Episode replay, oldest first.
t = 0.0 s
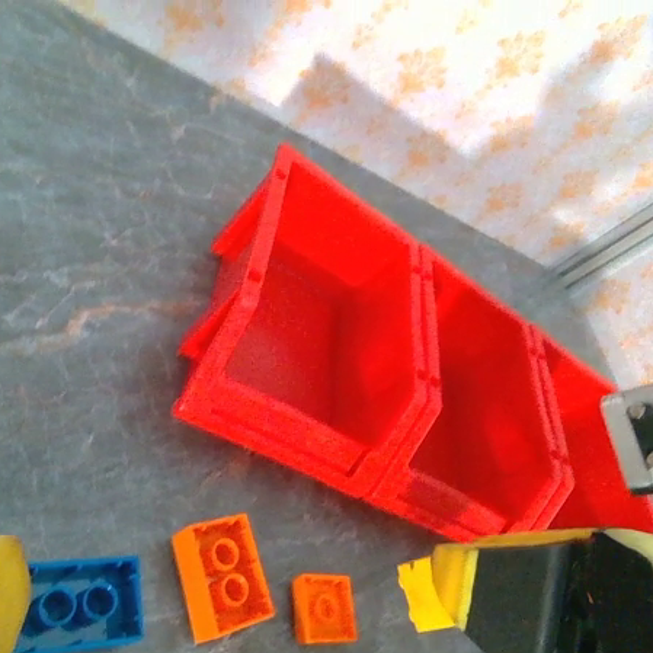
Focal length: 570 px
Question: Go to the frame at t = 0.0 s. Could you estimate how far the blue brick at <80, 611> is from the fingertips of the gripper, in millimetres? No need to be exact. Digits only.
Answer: 158

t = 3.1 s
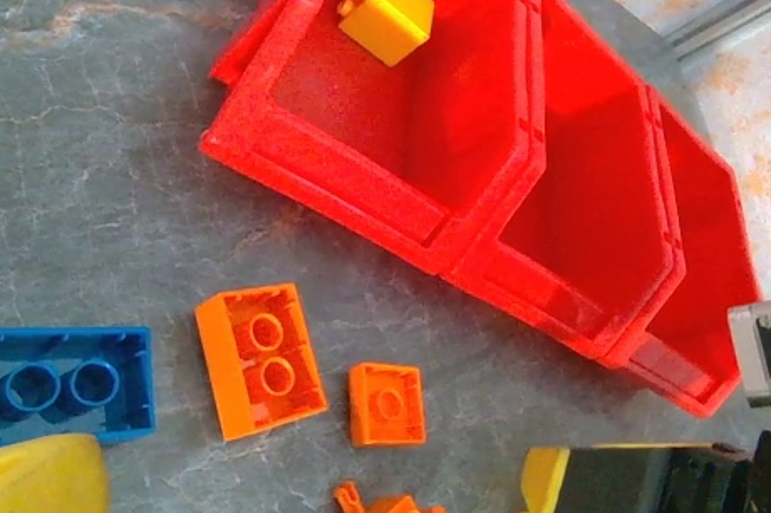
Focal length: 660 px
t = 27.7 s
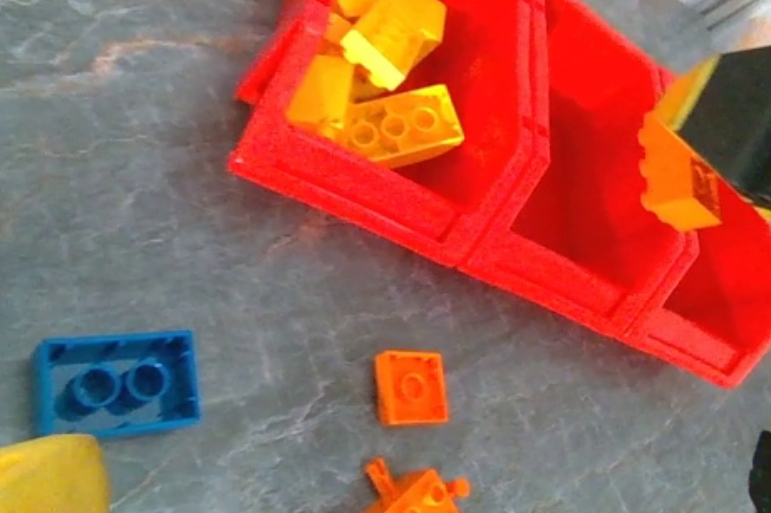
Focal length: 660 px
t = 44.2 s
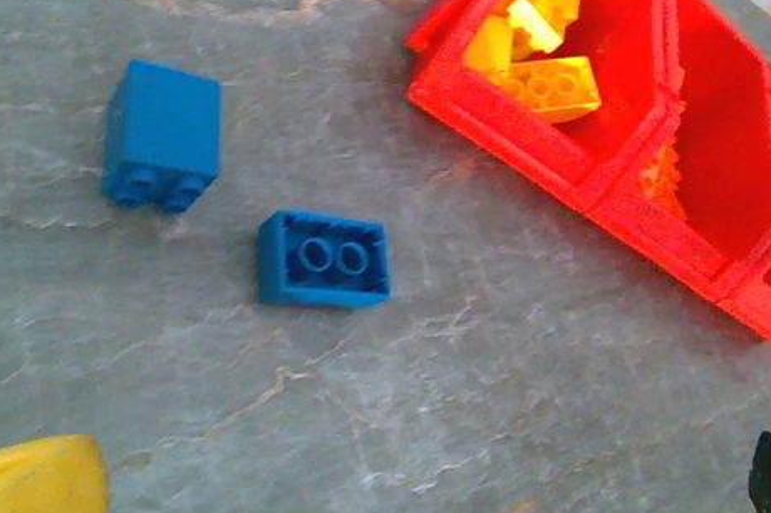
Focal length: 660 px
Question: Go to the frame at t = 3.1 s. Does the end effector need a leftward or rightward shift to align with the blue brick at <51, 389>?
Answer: left

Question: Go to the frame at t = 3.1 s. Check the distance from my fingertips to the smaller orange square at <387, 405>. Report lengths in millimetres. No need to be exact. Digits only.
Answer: 185

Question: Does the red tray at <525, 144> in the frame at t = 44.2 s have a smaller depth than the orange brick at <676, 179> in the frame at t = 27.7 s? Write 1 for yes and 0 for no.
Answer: 0

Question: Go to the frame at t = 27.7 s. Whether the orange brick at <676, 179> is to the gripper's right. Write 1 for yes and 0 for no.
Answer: 1

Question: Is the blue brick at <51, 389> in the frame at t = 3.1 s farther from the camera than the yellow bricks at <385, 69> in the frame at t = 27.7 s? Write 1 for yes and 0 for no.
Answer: 0

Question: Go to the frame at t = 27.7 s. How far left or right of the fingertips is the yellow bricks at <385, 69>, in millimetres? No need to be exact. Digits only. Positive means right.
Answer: -19

